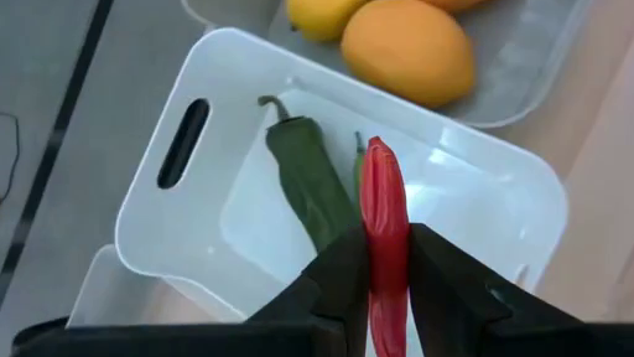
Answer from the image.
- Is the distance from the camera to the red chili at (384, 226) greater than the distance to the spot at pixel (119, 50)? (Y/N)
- N
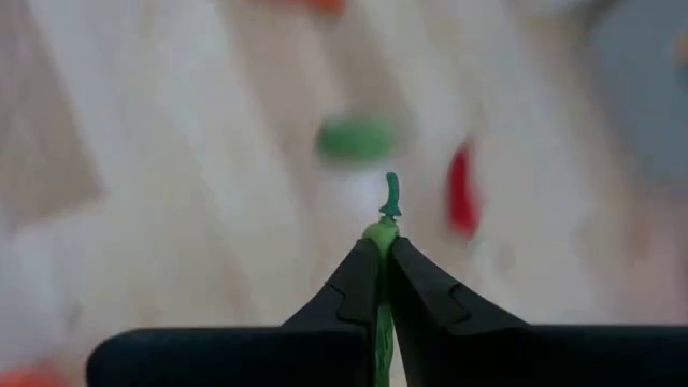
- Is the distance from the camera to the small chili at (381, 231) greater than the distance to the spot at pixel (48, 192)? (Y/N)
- N
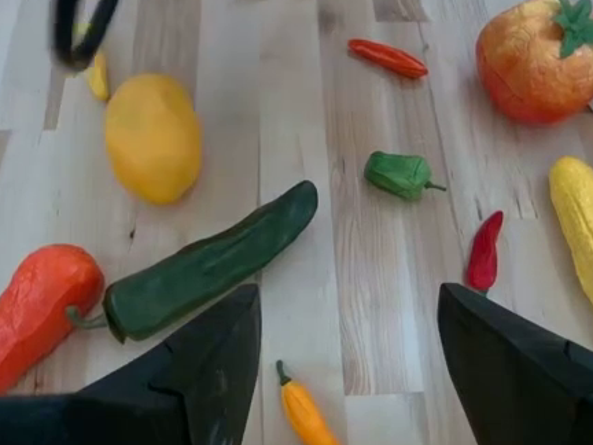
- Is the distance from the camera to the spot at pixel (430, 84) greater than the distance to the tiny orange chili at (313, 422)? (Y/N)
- Y
